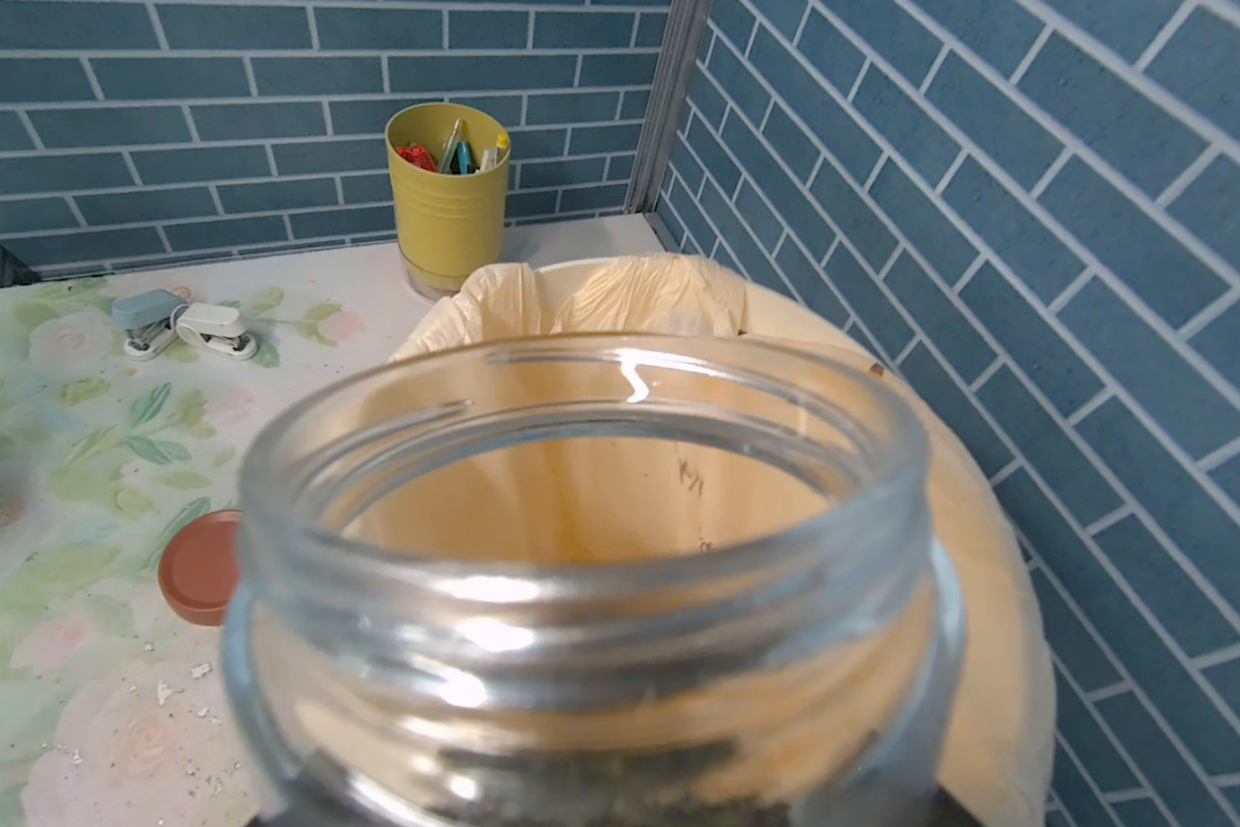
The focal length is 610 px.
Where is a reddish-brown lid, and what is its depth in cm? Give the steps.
Position in the image: (199, 567)
Opposite edges: (198, 624), (199, 517)
Size in pixels = √((199 − 198)² + (624 − 517)²) = 107 px
Actual size ≈ 7.8 cm
Depth = focal length × actual size ÷ size in pixels = 610 × 7.8 ÷ 107 = 44.5 cm
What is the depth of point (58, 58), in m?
0.512
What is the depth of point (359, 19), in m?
0.577
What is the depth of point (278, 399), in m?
0.566
